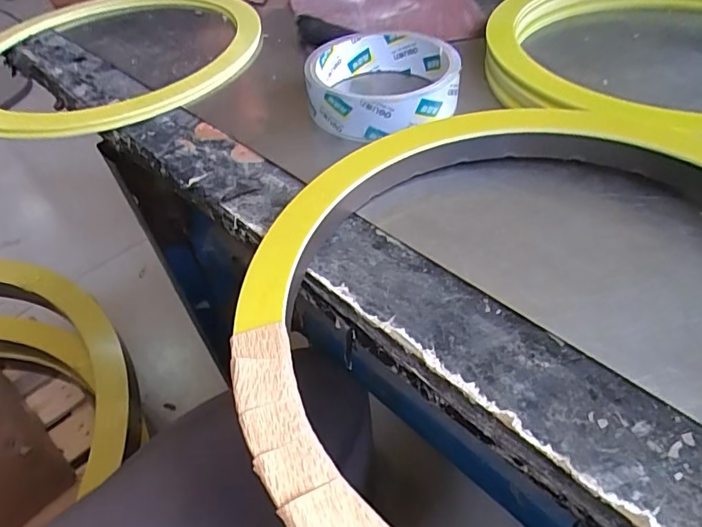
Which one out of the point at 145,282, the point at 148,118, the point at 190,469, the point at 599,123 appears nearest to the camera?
the point at 599,123

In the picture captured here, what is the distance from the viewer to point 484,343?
0.612 feet

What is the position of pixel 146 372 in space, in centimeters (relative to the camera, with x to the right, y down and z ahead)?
(-41.9, 22.2, 103.7)

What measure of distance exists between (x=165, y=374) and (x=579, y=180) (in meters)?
0.971

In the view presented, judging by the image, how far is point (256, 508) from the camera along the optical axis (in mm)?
365

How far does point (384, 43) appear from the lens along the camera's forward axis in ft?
1.056

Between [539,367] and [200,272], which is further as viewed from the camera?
[200,272]

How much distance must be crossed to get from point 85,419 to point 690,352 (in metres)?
0.979

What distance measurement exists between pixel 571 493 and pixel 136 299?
1.288 m

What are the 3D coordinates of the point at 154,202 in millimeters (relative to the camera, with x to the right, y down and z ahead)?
(-179, -56, 463)

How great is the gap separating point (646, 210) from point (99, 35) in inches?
15.88

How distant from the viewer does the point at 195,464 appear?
1.256 ft

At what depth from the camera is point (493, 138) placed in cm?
24.8

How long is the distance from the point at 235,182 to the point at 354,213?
0.225ft

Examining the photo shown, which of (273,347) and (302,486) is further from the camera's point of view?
(273,347)

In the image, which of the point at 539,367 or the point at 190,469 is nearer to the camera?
the point at 539,367

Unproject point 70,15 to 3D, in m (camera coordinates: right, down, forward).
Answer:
(-0.237, -0.210, 0.429)

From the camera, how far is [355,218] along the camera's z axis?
0.239m

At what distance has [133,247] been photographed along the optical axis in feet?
4.185

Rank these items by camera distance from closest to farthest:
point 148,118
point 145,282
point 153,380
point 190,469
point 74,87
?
point 148,118 < point 74,87 < point 190,469 < point 153,380 < point 145,282

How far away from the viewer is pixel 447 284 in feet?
0.680

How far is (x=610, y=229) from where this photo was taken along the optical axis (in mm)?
223

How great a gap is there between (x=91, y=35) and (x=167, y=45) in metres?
0.080
